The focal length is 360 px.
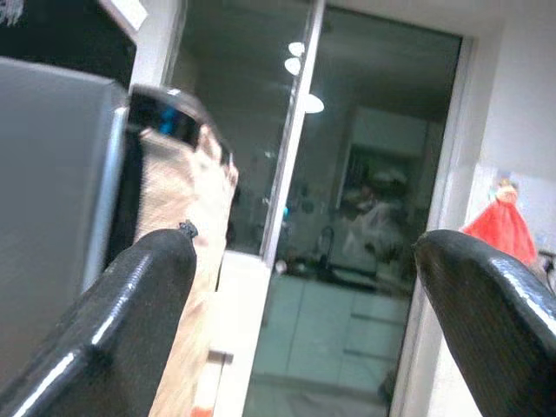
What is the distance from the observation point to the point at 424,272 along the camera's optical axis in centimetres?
9.9

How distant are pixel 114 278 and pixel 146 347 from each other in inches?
0.62

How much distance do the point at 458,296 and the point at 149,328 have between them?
0.067 meters

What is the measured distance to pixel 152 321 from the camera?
0.073 metres

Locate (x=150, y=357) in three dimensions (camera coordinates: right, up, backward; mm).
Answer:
(-27, -31, -74)

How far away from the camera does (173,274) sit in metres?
0.083

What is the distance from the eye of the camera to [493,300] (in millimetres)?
68

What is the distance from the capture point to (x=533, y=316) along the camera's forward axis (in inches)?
2.37

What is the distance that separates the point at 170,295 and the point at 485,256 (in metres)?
0.070

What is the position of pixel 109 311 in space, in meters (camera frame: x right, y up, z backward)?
(-0.030, -0.018, -0.061)

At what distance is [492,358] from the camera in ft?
0.226

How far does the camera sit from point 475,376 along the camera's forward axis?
0.075 m

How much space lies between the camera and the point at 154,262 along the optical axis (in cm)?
7.5

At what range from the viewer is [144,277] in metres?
0.070

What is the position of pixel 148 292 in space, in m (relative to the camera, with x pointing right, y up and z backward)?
(-0.026, -0.017, -0.071)
